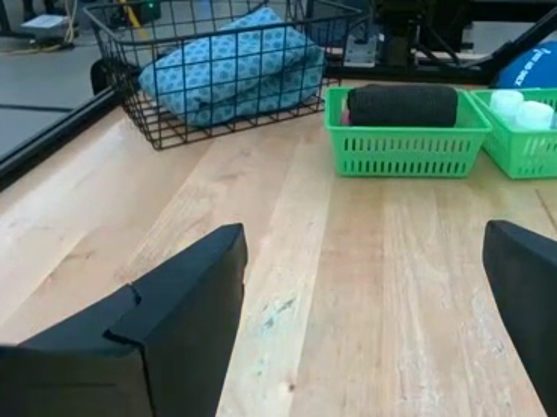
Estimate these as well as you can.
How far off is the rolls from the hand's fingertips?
38.3cm.
